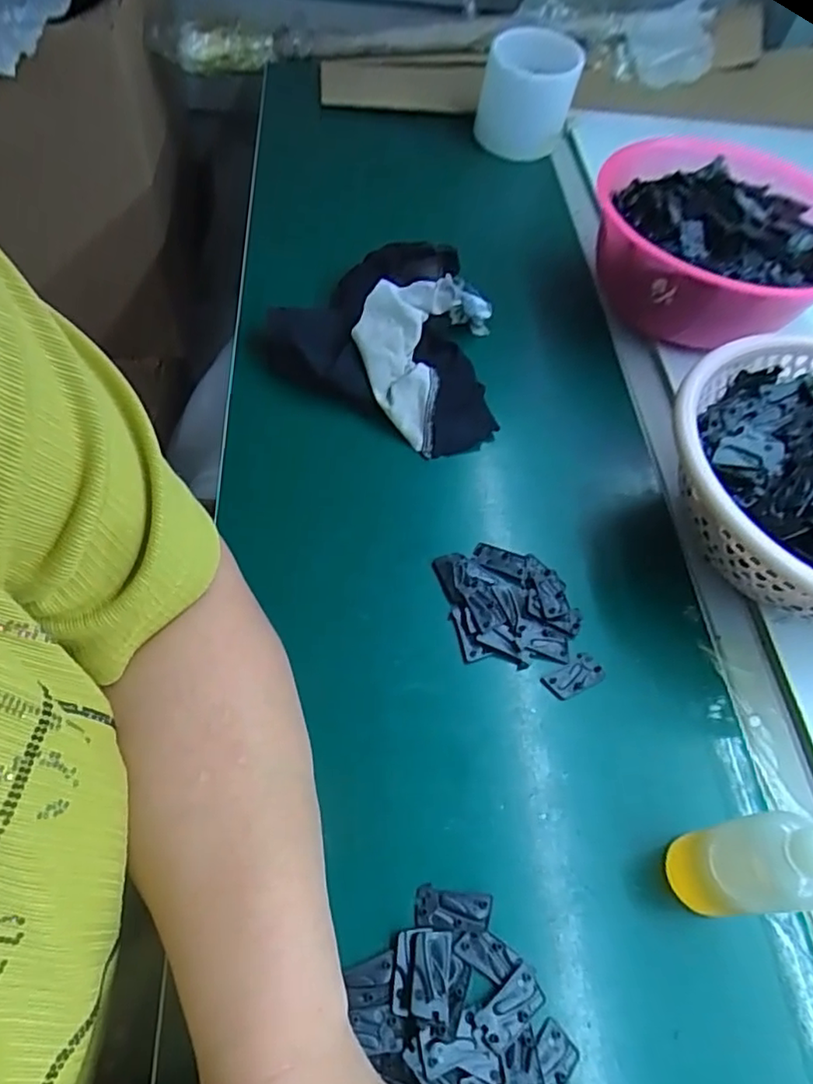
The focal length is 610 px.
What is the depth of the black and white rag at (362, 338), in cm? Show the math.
Opposite edges: (261, 325), (485, 325)
Physical size ≈ 16.4 cm
Size in pixels = 485 - 261 = 224 px
Distance from the camera = focal length × physical size / size in pixels = 610 × 16.4 / 224 = 44.7 cm
